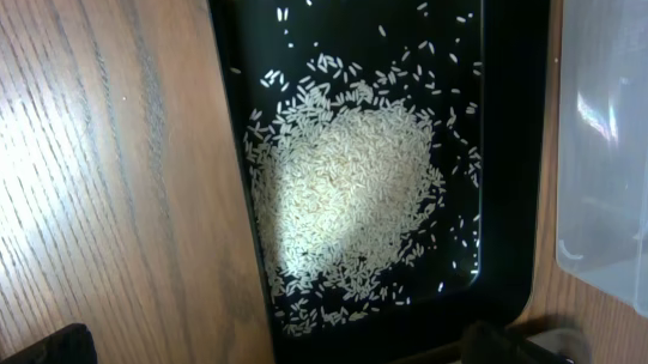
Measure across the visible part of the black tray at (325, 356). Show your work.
Real span ≈ 19.1 cm
Edges: (244, 187), (537, 187)
Span in pixels = 537 − 244 = 293 px
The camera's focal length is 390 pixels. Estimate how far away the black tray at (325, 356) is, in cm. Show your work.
Depth = focal length × real span ÷ span in pixels = 390 × 19.1 ÷ 293 = 25.4 cm
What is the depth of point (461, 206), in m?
0.284
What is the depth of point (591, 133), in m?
0.265
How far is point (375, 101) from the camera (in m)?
0.246
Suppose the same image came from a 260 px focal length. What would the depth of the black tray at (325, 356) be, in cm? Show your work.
Depth = focal length × real span ÷ span in pixels = 260 × 19.1 ÷ 293 = 16.9 cm
